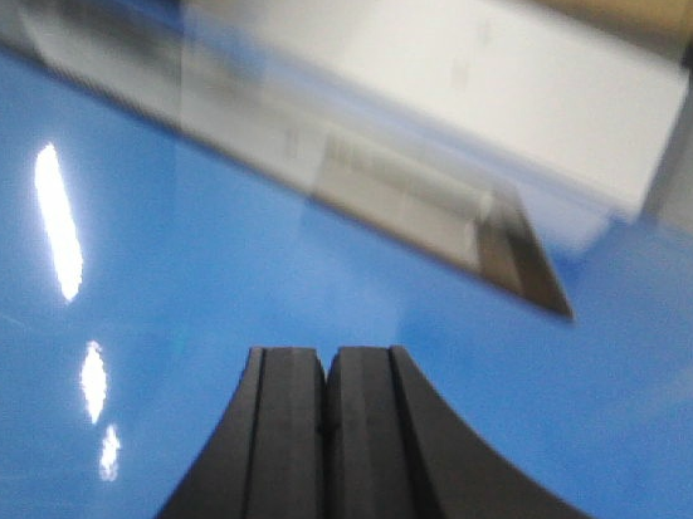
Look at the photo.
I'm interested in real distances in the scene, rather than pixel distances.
- Compute the norm of the vector from the point at [477, 497] to the point at [482, 455].
- 1.0 centimetres
- In this picture, how far from the camera is the point at [477, 497]?
- 7.4 centimetres
- Taking depth into account, what's the distance between the point at [371, 461] and the point at [414, 440]?
- 0.7 centimetres
- Please tell me the depth of the point at [482, 455] as seen from the camera.
- 8.3 centimetres
- What distance is the point at [371, 461] from the camera at?
- 8.8 centimetres
